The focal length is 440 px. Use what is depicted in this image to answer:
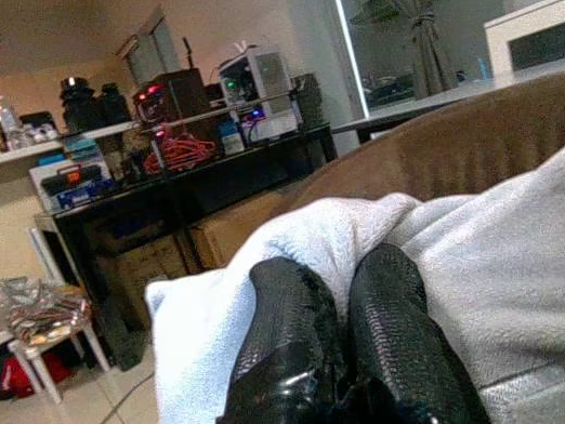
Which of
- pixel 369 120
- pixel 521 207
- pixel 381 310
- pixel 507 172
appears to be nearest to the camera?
pixel 381 310

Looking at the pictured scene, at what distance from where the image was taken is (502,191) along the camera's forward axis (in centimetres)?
10.3

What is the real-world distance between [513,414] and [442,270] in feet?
0.103

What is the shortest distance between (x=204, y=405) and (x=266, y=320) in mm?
44

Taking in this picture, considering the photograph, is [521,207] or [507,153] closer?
[521,207]

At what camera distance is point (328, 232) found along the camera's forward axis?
9.5cm

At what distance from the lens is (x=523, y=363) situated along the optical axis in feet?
0.259

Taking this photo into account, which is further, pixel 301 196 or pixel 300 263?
pixel 301 196

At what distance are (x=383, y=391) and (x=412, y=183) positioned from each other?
2.360 feet

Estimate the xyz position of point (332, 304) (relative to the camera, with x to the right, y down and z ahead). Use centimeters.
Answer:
(0.9, 1.7, 7.9)

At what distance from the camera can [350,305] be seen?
81mm

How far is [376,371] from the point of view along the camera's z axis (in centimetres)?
6.2

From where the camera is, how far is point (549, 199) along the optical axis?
0.092 meters

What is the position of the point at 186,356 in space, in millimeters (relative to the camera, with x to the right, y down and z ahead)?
(-23, 36, 107)

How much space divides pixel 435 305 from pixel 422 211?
2.4 cm

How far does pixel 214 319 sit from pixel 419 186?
2.244ft

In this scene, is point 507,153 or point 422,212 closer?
point 422,212

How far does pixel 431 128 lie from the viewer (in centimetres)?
76.3

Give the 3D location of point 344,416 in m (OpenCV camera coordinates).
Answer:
(0.009, 0.029, 0.062)

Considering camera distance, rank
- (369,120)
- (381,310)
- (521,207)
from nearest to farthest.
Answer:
(381,310)
(521,207)
(369,120)

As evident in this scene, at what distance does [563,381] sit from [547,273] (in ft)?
0.067

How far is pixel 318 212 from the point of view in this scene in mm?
102

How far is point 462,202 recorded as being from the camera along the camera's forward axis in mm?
116
